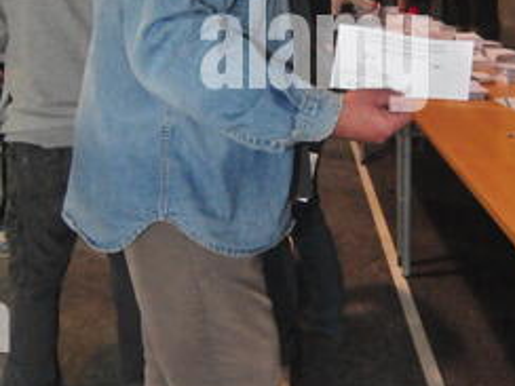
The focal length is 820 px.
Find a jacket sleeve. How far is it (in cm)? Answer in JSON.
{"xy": [199, 11], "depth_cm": 121.4}
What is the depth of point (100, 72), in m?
1.365
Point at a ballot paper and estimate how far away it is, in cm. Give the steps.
Pixel: (402, 64)
Edge pixels: (336, 53), (469, 72)
Size in pixels = √((469 − 336)² + (72 − 53)²) = 134 px
True size ≈ 24.5 cm
Distance from the camera = focal length × true size ÷ size in pixels = 820 × 24.5 ÷ 134 = 149.9 cm
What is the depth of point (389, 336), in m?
2.645
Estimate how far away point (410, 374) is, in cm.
242.7
